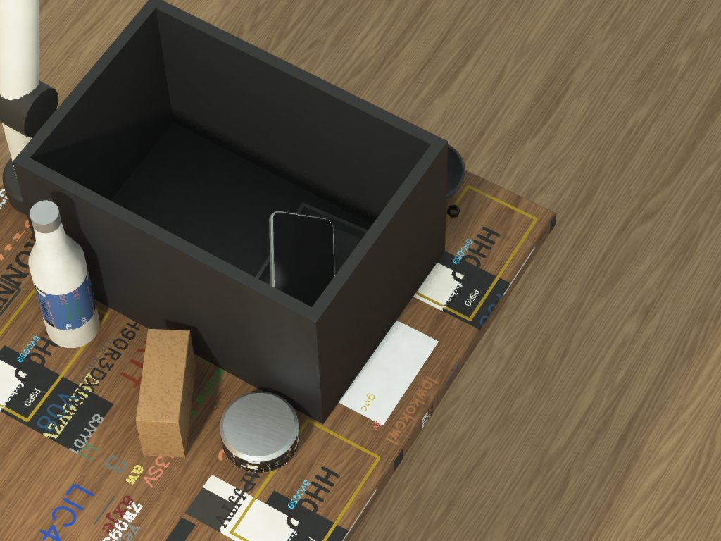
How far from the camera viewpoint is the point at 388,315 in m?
2.45

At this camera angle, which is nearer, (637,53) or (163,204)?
(163,204)

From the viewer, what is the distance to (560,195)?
11.747ft

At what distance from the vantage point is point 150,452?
2.40 metres

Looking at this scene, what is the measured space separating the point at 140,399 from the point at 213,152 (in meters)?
0.38

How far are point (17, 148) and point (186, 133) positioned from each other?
0.23 m

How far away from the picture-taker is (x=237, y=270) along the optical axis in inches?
89.30

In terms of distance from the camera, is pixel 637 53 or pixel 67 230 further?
pixel 637 53

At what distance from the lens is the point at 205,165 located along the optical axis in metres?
2.60

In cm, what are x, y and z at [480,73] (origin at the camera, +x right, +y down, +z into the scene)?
(20.1, -32.9, 371.1)

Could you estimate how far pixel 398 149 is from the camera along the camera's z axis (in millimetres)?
2390

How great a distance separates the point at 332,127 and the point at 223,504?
0.43 m

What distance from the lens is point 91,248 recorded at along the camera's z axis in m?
2.40

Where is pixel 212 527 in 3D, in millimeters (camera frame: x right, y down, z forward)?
(-157, 274, 2359)

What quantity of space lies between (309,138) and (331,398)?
0.30 metres

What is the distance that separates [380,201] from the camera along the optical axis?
2.50 metres

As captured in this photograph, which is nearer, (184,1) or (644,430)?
(644,430)
